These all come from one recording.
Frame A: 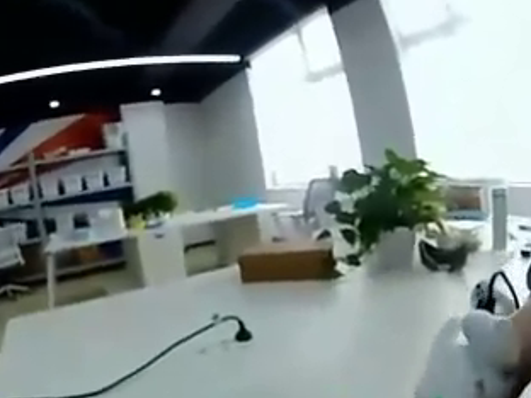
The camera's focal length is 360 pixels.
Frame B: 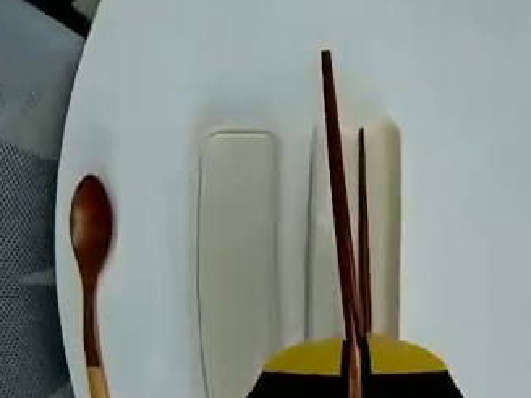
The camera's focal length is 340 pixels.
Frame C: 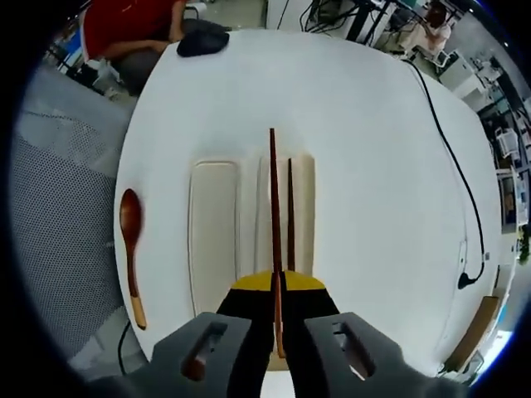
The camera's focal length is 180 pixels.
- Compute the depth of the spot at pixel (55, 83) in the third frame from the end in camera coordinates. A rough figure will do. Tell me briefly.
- 15 ft.
